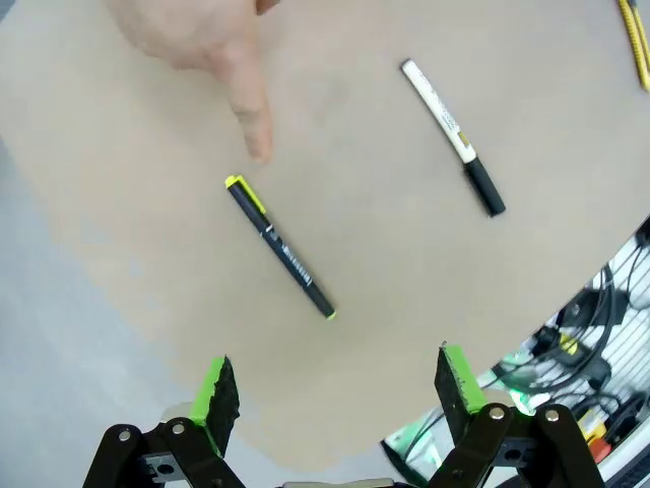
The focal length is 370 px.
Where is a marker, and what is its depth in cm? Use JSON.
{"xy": [238, 187], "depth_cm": 26.1}
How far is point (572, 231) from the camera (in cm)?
28.2
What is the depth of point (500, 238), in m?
0.28
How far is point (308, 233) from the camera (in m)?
0.28
